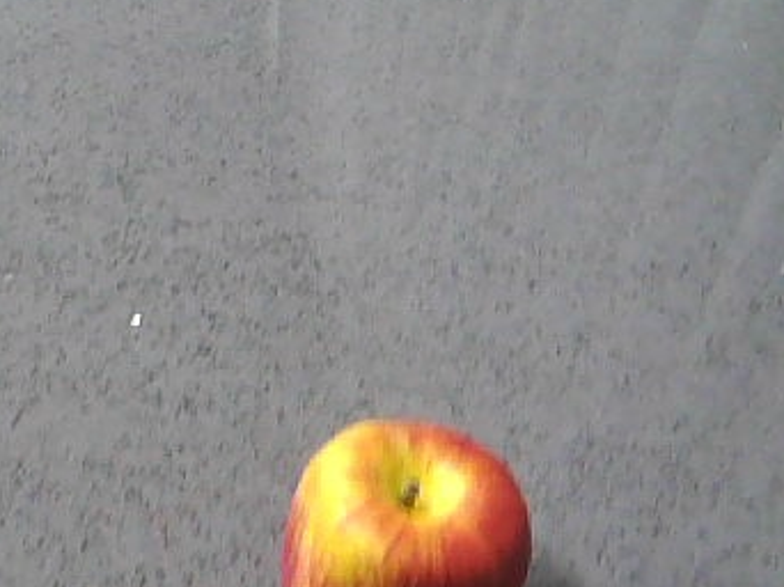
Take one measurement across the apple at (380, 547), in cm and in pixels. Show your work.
Physical span ~ 6.8 cm
Edge pixels: (287, 524), (520, 582)
Apparent span = sqrt((520 - 287)**2 + (582 - 524)**2) = 240 px
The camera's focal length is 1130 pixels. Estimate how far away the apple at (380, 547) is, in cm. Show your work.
Depth = focal length * physical span / apparent span = 1130 * 6.8 / 240 = 32.0 cm
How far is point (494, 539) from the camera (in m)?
0.31
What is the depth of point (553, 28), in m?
0.70
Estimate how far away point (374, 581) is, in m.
0.30
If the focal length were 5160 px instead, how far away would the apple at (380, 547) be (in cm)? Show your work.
Depth = focal length * physical span / apparent span = 5160 * 6.8 / 240 = 146.2 cm
